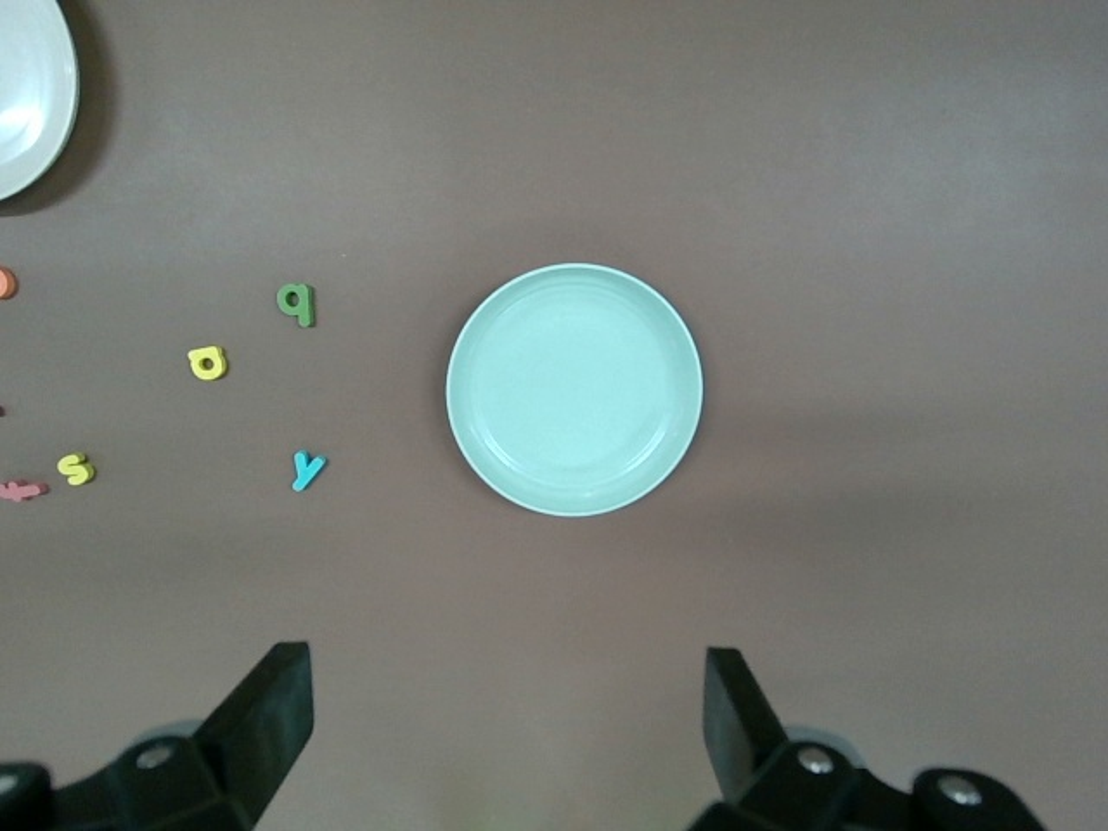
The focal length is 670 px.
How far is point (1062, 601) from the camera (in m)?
0.599
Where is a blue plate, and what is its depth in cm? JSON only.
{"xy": [575, 381], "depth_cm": 54.0}
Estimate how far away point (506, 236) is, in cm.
51.9
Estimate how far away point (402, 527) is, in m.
0.566
